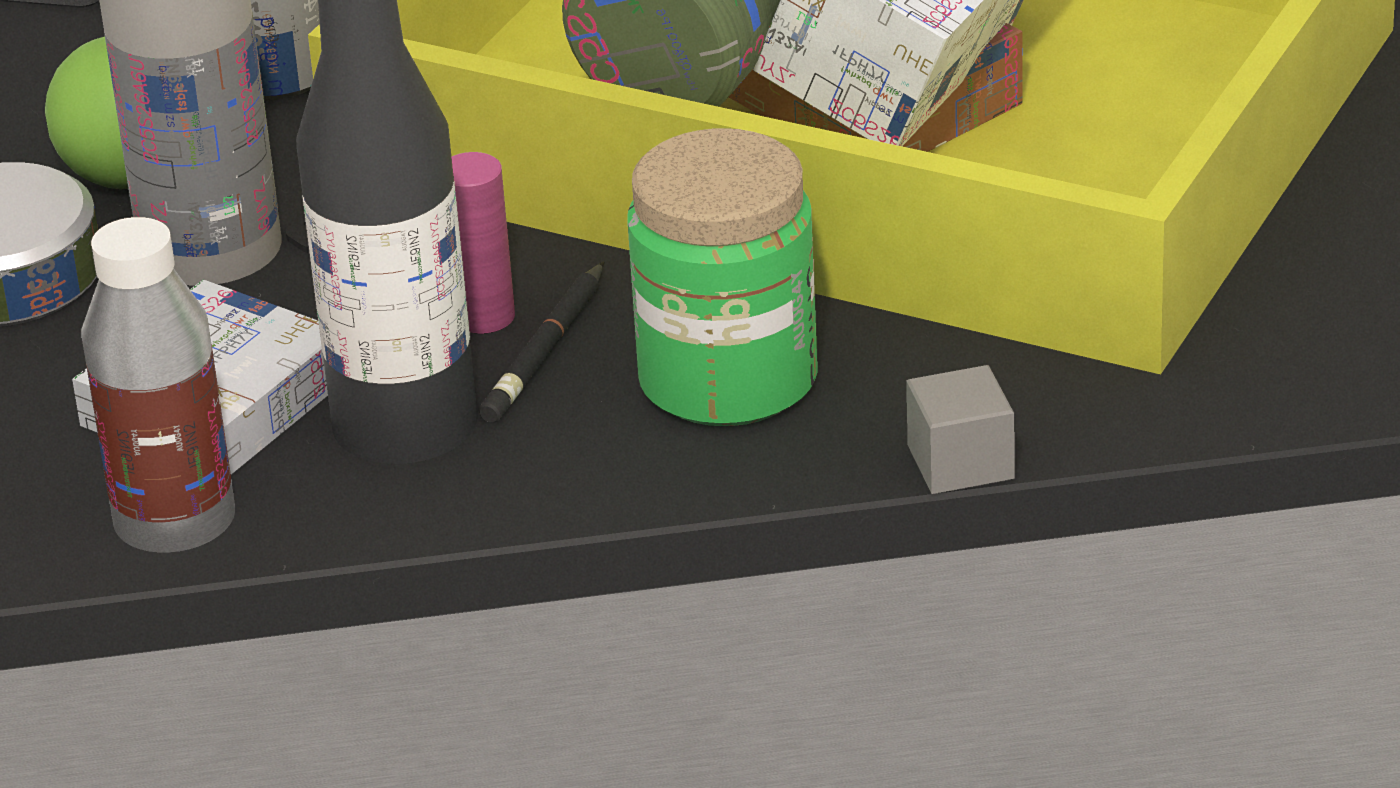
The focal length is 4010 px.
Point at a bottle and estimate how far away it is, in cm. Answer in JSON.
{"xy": [155, 394], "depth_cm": 153.9}
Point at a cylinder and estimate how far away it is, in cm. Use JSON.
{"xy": [483, 241], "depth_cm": 166.9}
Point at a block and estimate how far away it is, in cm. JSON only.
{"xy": [960, 429], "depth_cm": 157.3}
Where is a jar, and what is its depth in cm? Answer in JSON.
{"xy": [722, 277], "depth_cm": 158.4}
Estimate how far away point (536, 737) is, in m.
2.580
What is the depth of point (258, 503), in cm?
160.6
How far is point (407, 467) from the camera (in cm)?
162.1
